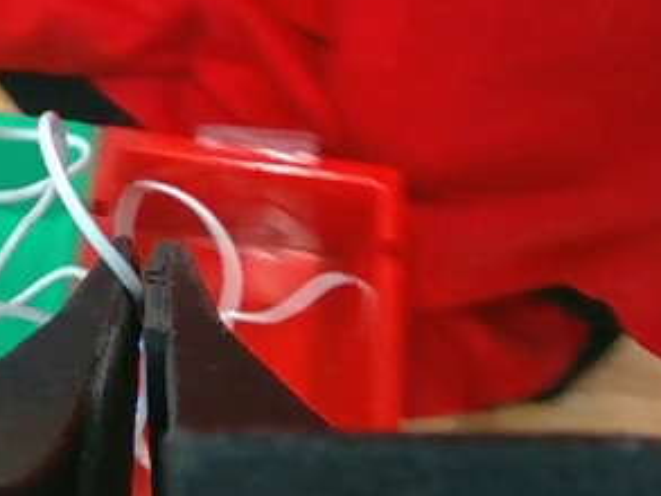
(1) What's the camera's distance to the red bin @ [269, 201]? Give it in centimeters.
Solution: 39.8 cm.
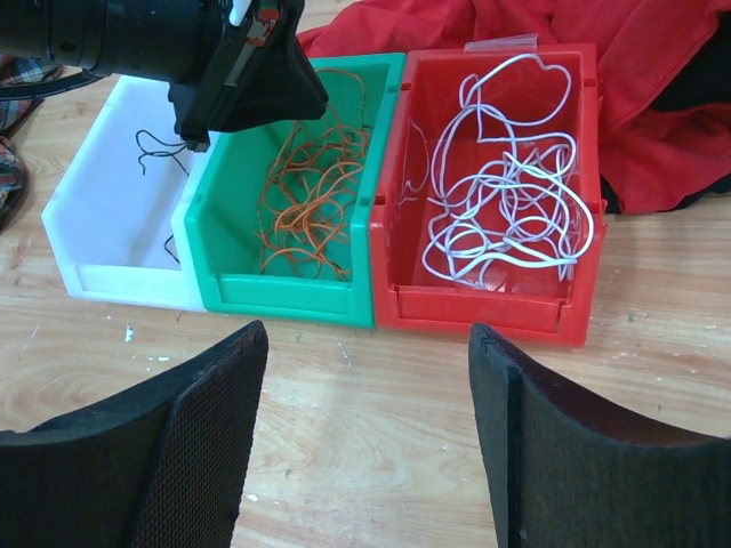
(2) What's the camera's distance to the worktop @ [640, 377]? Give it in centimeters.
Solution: 27.2 cm.
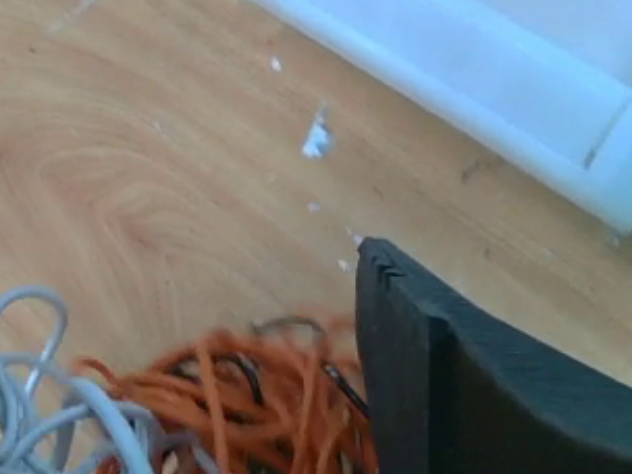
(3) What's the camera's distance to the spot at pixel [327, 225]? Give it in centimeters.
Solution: 24.4 cm.
